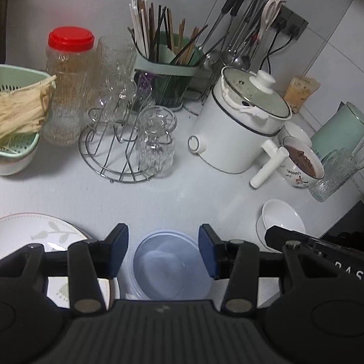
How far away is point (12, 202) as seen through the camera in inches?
13.08

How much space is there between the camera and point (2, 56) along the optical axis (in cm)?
33.8

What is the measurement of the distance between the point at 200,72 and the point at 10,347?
0.762 meters

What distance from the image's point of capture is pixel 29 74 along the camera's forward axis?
0.309 m

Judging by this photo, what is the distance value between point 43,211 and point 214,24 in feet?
1.808

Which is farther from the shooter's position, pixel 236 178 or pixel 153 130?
pixel 236 178

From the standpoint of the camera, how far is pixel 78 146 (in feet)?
1.470

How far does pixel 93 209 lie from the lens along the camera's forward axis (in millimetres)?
388

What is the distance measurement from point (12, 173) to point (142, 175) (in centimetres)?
23.2

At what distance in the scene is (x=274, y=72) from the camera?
0.872m

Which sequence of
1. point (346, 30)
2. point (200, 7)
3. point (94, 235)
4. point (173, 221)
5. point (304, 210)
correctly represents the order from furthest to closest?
point (346, 30), point (304, 210), point (200, 7), point (173, 221), point (94, 235)

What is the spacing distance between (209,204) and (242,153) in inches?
5.11

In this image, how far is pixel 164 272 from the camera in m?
0.372

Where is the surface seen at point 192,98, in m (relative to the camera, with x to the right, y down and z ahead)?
(0.034, -0.246, 0.732)

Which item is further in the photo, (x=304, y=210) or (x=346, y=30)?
(x=346, y=30)

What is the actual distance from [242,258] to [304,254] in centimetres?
2.7

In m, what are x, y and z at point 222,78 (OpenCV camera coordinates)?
(0.082, -0.202, 0.470)

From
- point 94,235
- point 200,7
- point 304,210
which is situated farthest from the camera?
point 304,210

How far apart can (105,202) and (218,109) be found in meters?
0.275

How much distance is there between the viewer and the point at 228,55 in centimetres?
56.4

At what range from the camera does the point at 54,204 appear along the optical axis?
0.364 metres

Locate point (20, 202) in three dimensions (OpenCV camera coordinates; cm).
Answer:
(-24.6, 3.4, 33.9)

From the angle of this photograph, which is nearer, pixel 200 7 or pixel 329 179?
pixel 200 7
